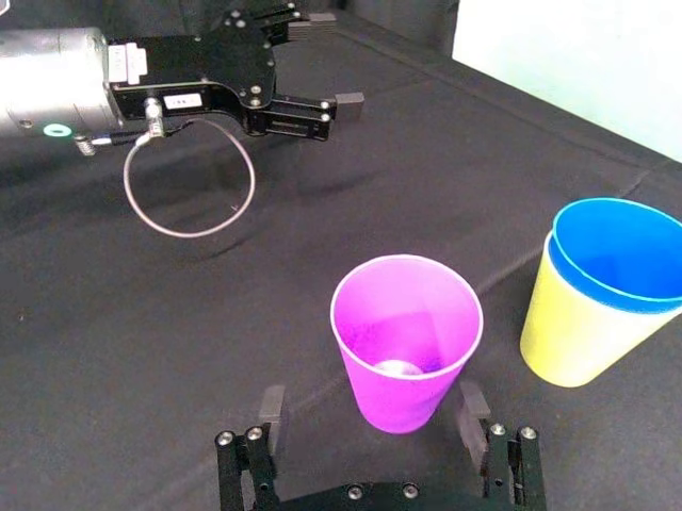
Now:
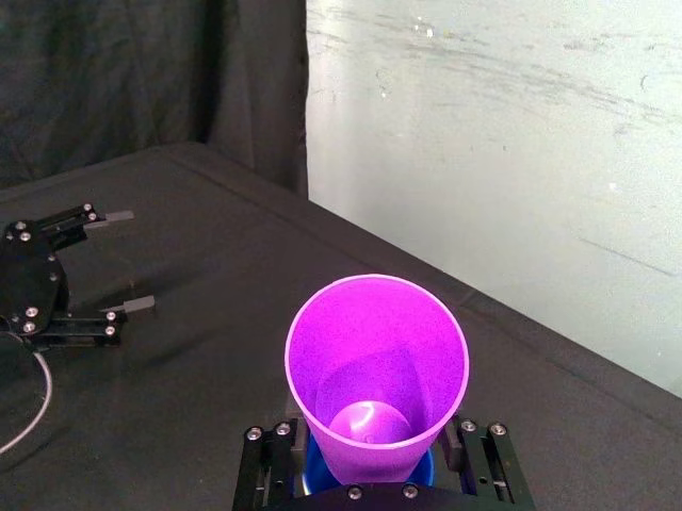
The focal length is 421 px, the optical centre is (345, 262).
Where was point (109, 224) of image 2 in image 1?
[312, 24]
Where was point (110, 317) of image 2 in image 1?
[324, 106]
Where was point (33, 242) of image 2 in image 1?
[248, 30]
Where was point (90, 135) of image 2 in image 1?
out of view
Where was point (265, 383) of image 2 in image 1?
[443, 217]
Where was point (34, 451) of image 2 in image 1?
[234, 246]
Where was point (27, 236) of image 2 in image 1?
[242, 24]
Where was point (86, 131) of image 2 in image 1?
out of view
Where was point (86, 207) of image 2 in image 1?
[290, 5]
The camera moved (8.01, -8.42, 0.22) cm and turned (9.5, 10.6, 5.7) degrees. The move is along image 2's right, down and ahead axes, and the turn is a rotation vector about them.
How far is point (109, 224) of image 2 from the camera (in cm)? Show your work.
In image 1: (312, 24)
Lens distortion: small
With the camera's turn undone = (312, 24) rotated by (-9.5, -10.6, -5.7) degrees = (218, 110)
Disparity in y = 110 - 224 = -114 px
Pixels from centre = 110 - 262 = -152 px
Depth = (focal length · move down - pixels from centre · move ahead) / disparity = (421 · (-8.42) - (-152) · 0.22) / (-114) = (-3544.82 - (-33.44)) / (-114) = -3511.38 / (-114) = 30.8 cm
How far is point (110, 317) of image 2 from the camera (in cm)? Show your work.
In image 1: (324, 106)
Lens distortion: small
With the camera's turn undone = (324, 106) rotated by (-9.5, -10.6, -5.7) degrees = (235, 185)
Disparity in y = 185 - 317 = -132 px
Pixels from centre = 185 - 262 = -77 px
Depth = (focal length · move down - pixels from centre · move ahead) / disparity = (421 · (-8.42) - (-77) · 0.22) / (-132) = (-3544.82 - (-16.94)) / (-132) = -3527.88 / (-132) = 26.7 cm
